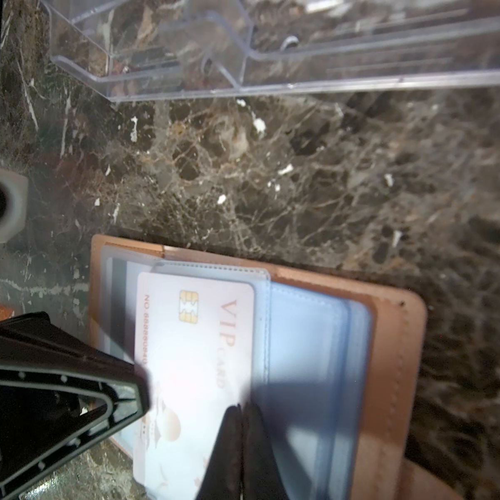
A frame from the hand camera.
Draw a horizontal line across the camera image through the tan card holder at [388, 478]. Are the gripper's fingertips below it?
No.
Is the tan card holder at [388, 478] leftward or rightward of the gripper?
Looks like right.
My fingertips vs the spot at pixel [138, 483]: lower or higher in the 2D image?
The fingertips are higher in the 2D image.
